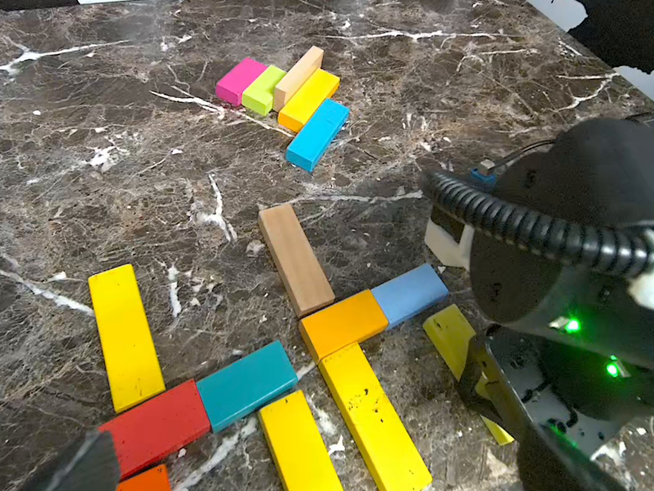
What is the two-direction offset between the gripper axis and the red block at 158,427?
Move 8.9 cm left and 13.0 cm down.
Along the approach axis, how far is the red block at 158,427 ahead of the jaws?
10.1 cm.
